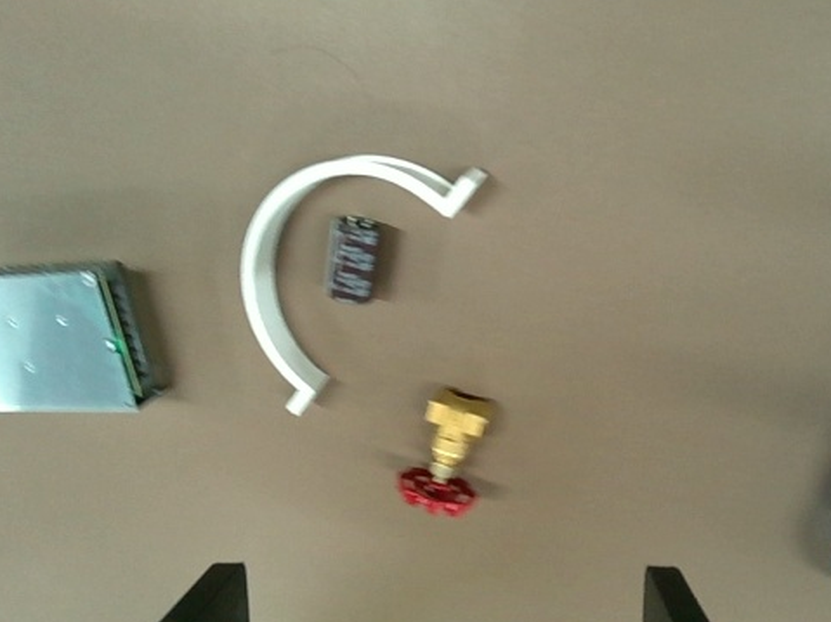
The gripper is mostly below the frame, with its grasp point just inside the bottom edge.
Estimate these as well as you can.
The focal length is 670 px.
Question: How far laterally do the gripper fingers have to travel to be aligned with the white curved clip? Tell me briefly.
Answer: About 0.5 inches to the left, I think.

